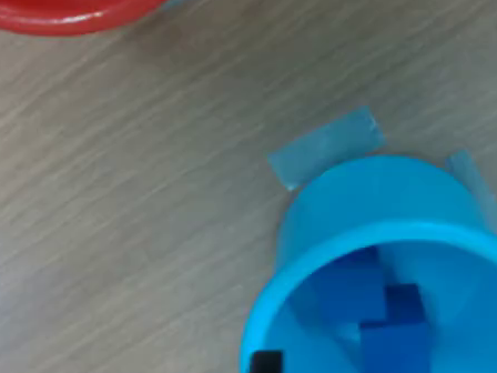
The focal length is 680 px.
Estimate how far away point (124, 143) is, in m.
0.260
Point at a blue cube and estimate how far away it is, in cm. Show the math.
Location: (396, 341)
Endpoints: (361, 333), (429, 333)
Apparent size = 429 - 361 = 68 px
Real size ~ 2.6 cm
Distance from the camera = focal length * real size / apparent size = 680 * 2.6 / 68 = 26.0 cm
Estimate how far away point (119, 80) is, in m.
0.251
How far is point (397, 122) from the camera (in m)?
0.257
